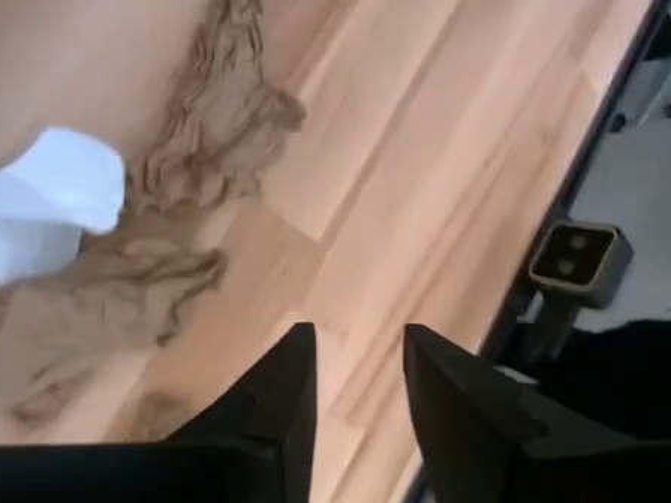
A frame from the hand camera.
- Compared with the spot at pixel column 107, row 333, is the spot at pixel column 375, row 502 closer to the camera? Return JSON.
- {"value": false}
- Please determine how far apart the spot at pixel column 554, row 255 and the spot at pixel column 375, row 502 are. Report lengths in inches. Return JSON.
- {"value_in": 7.4}
- depth of the spot at pixel column 183, row 26
Report lengths in inches. Return JSON.
- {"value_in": 7.9}
- Is the spot at pixel column 554, row 255 in front of the spot at pixel column 390, row 92, as seen from the camera? Return JSON.
- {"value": false}
- What's the camera depth reading for the spot at pixel column 375, row 409 in inches? Return JSON.
- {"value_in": 11.0}
- Estimate how far the spot at pixel column 183, row 26 lies from the spot at pixel column 107, row 333 in the physical scene. Report lengths in inches. Return JSON.
- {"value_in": 5.2}
- What's the range from the camera to the spot at pixel column 426, row 165 in inches? Return JSON.
- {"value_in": 10.9}
